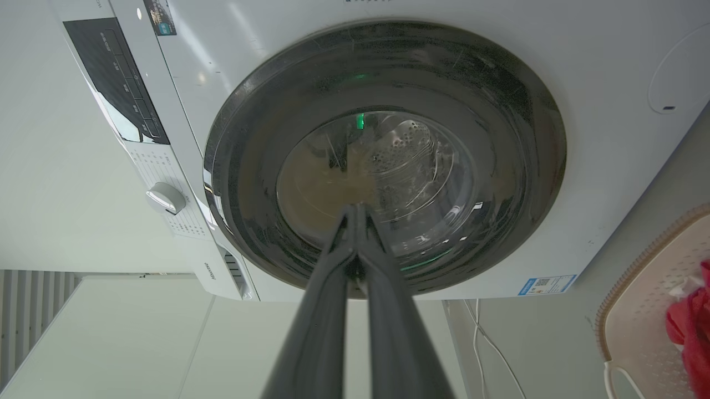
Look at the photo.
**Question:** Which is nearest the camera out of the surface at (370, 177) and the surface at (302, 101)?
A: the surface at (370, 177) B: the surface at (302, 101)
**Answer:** B: the surface at (302, 101)

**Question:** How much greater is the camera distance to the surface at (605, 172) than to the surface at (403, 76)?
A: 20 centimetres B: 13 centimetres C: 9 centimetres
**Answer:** B: 13 centimetres

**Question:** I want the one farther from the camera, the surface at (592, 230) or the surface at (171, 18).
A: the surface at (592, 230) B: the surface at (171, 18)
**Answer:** A: the surface at (592, 230)

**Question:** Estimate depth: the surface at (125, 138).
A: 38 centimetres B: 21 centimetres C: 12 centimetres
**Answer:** A: 38 centimetres

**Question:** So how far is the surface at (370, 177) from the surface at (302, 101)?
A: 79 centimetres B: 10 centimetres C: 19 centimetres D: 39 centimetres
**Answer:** C: 19 centimetres

